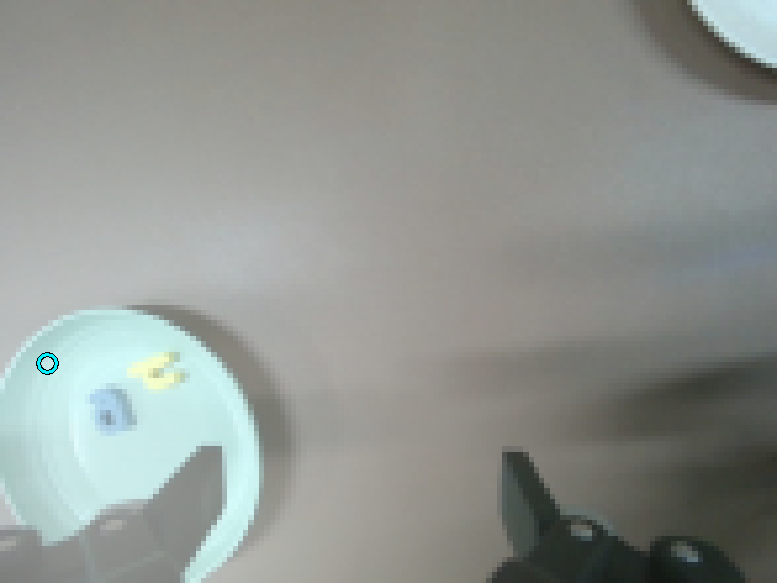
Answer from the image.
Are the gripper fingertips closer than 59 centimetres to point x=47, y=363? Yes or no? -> Yes.
